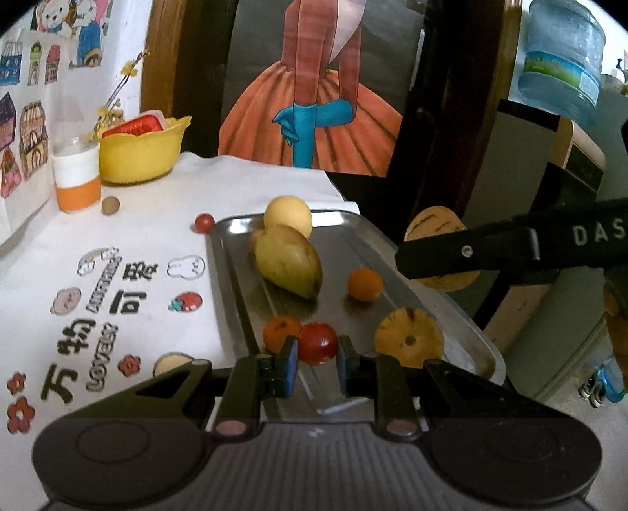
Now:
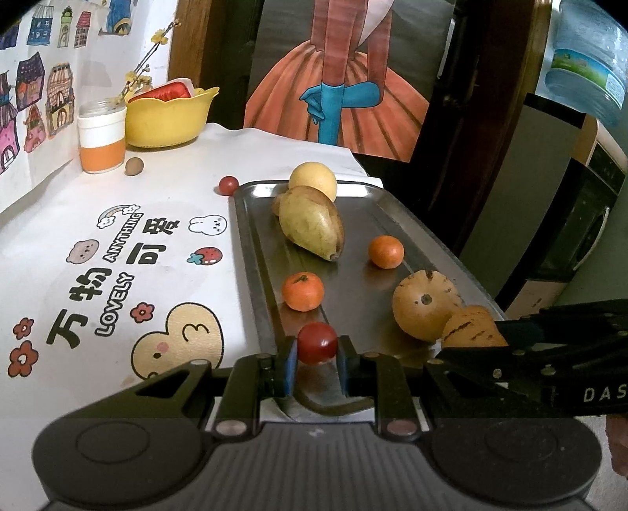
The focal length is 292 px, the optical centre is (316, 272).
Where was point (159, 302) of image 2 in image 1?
[144, 354]
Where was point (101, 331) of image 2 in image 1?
[92, 386]
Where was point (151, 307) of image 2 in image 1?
[138, 359]
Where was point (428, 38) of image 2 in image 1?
[399, 51]
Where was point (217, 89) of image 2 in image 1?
[189, 118]
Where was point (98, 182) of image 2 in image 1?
[76, 223]
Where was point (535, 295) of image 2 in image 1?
[520, 299]
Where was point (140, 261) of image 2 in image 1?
[123, 311]
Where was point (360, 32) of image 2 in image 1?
[330, 49]
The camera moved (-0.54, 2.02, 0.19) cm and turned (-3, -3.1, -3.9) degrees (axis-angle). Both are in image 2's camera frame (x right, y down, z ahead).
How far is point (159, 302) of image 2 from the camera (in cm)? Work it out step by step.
Match in image 1: (144, 354)
Lens distortion: too large to triangulate
Depth ≈ 18.8 cm
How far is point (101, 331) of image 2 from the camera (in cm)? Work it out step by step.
Match in image 1: (92, 386)
Lens distortion: too large to triangulate
Depth ≈ 15.5 cm
